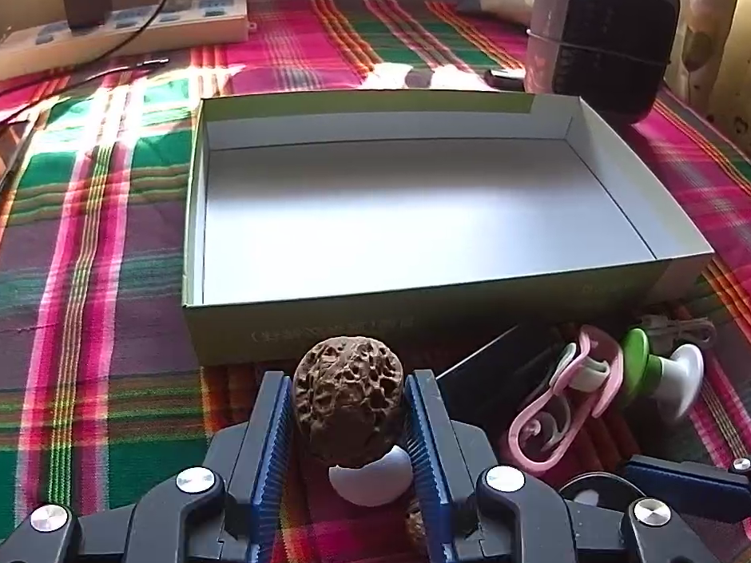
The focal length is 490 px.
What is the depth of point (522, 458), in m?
0.14
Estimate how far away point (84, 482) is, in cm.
14.0
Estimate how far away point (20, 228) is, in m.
0.22
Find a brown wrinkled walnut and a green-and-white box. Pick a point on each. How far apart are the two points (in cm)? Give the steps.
Brown wrinkled walnut: at (349, 414), depth ≈ 10.0 cm
Green-and-white box: at (407, 212), depth ≈ 24.6 cm
Difference across the image ≈ 6.4 cm
Depth difference = 24.6 - 10.0 = 14.6 cm
Distance = √(difference across the image² + depth difference²) = √(6.4² + 14.6²) = 15.9 cm
